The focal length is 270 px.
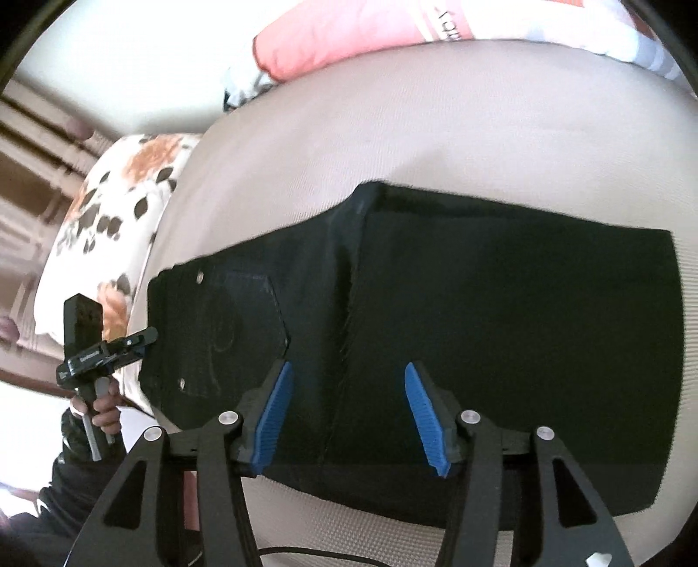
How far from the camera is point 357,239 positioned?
0.190 m

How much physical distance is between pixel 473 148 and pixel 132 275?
0.580 m

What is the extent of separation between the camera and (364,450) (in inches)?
5.98

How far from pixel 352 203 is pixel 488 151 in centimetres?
12.7

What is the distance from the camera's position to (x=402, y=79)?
25.2 centimetres

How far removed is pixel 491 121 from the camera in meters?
0.184

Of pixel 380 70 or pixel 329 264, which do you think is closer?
pixel 329 264

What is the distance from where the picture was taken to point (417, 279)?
0.173m

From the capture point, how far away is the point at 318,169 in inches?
10.20

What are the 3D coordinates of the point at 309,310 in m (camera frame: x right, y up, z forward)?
(-0.027, -0.011, 0.198)

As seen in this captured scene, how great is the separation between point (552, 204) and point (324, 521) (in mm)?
296

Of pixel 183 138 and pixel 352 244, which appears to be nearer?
pixel 352 244

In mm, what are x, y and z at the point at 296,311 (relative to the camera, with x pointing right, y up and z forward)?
(-37, -12, 202)

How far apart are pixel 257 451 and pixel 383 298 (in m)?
0.130

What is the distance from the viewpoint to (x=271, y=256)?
0.225 meters

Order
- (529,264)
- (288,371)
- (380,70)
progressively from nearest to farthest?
1. (288,371)
2. (529,264)
3. (380,70)

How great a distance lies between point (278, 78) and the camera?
1.224 ft

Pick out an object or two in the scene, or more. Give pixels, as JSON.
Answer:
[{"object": "thin black cable", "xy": [327, 554]}, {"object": "floral pillow", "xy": [109, 210]}]
